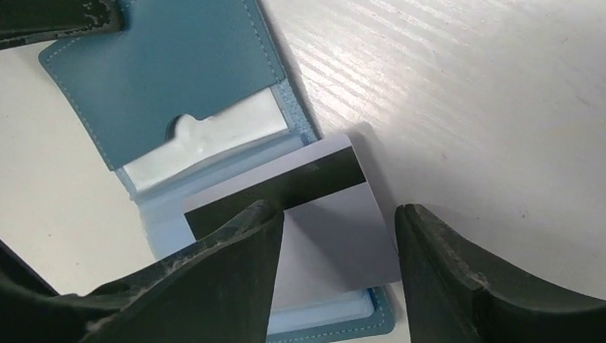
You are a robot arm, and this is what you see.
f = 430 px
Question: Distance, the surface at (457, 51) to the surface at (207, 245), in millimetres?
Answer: 90 millimetres

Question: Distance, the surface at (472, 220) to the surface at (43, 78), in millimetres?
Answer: 210 millimetres

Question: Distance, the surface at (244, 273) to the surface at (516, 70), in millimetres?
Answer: 93 millimetres

